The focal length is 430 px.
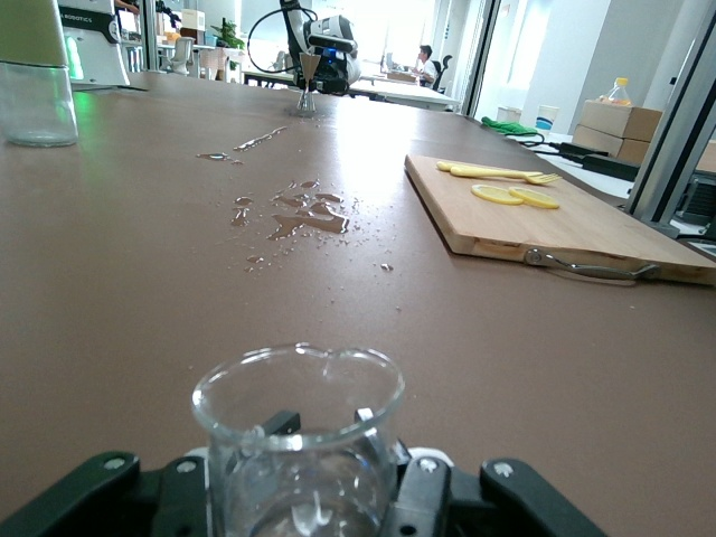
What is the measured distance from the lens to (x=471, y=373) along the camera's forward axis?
214 mm

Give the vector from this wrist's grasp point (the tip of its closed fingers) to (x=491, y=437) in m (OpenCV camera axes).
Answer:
(0.064, 0.009, 0.013)

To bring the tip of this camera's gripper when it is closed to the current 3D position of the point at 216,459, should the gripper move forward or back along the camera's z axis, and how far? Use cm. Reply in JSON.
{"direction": "back", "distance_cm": 5.0}

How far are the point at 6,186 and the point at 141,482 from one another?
0.373 metres

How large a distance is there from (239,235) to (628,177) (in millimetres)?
832

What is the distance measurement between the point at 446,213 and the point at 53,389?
1.032 ft

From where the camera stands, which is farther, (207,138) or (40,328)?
(207,138)

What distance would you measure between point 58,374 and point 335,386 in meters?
0.114

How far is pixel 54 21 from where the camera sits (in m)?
0.452

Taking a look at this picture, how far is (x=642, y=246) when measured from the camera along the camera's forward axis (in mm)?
387

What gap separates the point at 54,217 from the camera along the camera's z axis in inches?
12.42

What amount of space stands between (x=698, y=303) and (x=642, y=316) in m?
0.074

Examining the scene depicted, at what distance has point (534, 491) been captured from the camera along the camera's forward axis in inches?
4.07

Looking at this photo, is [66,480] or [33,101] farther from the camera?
[33,101]

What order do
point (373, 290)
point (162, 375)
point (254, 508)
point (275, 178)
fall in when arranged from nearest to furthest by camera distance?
point (254, 508)
point (162, 375)
point (373, 290)
point (275, 178)

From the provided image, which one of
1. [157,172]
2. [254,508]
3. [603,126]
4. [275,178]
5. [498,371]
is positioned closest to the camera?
[254,508]

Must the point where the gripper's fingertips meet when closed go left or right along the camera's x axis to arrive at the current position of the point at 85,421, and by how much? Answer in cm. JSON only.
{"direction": "left", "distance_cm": 9.0}

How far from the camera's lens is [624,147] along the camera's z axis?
958 millimetres

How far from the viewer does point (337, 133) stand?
0.835 metres

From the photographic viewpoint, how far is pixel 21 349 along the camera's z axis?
0.187m

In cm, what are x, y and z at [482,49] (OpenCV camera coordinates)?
(44.1, -80.0, 155.7)

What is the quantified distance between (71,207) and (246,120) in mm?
563

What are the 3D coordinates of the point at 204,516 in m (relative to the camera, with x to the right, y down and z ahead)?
(-0.033, 0.052, 0.091)

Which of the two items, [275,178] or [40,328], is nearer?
[40,328]

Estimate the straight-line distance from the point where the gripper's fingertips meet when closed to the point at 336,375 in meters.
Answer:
0.027

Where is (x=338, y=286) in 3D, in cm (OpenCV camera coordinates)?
(-1.4, 1.0, 27.7)

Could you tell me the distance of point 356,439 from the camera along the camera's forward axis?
11.7cm
